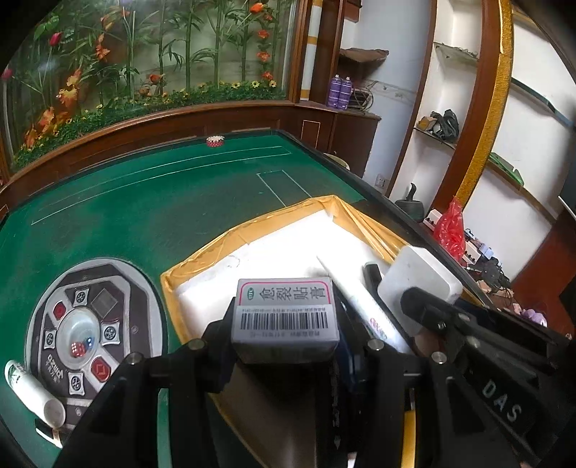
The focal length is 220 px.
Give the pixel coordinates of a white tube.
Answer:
(32, 392)

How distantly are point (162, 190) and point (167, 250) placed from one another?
0.456ft

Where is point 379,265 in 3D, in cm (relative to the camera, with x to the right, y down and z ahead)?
(9.5, 2.2, 20.9)

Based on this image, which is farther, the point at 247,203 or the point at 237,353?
the point at 247,203

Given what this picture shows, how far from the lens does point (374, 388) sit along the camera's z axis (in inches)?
2.22

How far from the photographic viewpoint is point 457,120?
30.02 inches

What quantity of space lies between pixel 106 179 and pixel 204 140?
24.1 cm

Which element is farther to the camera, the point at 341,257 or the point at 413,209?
the point at 413,209

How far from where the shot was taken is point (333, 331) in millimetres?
92

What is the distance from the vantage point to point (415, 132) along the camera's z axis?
923 millimetres

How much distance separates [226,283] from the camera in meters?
0.173

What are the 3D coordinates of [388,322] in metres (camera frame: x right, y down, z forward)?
(0.068, 0.052, 0.128)

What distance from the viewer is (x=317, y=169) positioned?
392 millimetres

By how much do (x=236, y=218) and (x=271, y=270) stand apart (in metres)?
0.106

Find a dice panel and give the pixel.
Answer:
[90,327]

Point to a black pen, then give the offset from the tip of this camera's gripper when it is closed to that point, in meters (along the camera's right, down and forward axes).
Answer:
(372, 275), offset (0.083, -0.004, 0.066)

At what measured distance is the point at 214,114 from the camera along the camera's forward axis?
0.979 meters

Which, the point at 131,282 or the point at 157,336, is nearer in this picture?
the point at 157,336

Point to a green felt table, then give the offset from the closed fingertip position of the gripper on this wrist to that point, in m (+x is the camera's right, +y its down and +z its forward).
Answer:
(144, 201), offset (-0.210, -0.096, 0.146)

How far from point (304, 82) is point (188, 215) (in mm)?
1423

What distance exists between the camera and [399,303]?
136mm

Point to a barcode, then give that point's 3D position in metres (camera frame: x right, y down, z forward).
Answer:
(285, 316), at (0.000, 0.033, 0.095)
